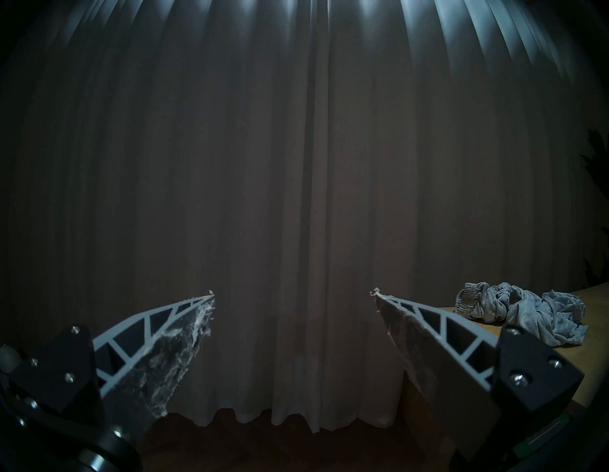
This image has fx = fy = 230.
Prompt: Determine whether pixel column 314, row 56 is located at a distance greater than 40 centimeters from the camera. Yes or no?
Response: yes

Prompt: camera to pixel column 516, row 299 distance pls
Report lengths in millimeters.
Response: 303 millimeters

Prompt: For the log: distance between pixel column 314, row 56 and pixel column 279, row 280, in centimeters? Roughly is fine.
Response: 96 centimeters

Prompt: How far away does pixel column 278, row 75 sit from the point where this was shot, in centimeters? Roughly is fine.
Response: 92 centimeters

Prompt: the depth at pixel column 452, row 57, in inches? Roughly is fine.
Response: 38 inches

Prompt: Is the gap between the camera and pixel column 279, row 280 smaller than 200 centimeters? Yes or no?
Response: yes

